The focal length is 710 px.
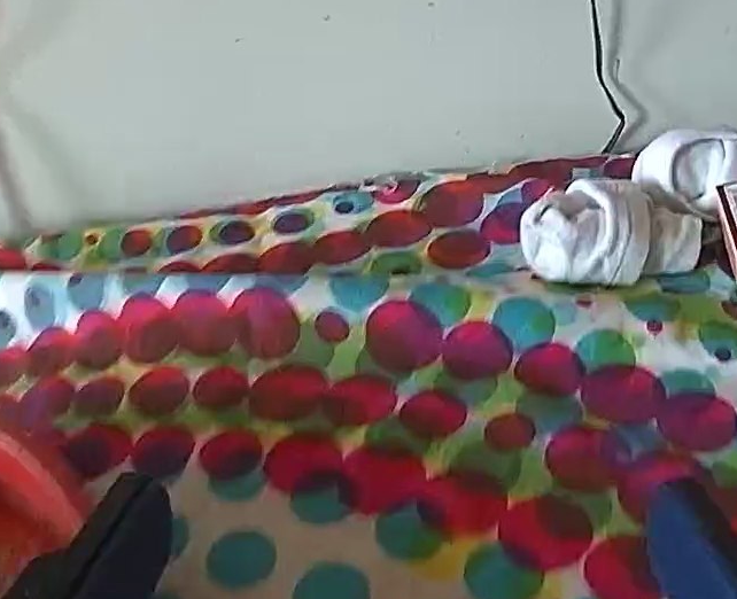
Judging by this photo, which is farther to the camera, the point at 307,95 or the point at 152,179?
the point at 152,179

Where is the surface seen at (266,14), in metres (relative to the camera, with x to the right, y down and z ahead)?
(-0.055, -0.150, 0.350)

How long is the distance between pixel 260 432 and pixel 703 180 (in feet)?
0.74

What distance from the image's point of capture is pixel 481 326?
0.919 feet

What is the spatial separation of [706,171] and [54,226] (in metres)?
0.39

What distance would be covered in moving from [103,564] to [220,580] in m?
0.15

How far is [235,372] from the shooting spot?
0.30m

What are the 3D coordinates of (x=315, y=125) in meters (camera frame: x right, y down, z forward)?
(-0.031, -0.098, 0.390)

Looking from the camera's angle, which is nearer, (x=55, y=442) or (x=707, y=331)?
(x=707, y=331)

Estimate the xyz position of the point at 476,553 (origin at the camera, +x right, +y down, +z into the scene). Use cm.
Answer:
(3.4, 8.1, 21.3)

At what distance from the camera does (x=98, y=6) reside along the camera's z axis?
34.4cm

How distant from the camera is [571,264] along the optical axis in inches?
11.45

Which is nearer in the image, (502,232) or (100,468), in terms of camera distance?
(100,468)

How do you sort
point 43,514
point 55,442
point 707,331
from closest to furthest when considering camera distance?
point 43,514 → point 707,331 → point 55,442

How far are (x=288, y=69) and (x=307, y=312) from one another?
0.15 metres

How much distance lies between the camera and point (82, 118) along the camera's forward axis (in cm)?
38.4

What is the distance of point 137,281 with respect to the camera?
32.4cm

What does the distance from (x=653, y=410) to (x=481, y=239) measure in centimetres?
13.3

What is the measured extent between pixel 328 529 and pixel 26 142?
309 mm

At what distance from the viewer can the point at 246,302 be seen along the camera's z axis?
30.6cm

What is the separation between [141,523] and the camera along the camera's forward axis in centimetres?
9.8

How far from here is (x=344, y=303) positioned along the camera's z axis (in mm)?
294

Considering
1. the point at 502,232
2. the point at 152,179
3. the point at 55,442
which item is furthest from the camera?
the point at 152,179
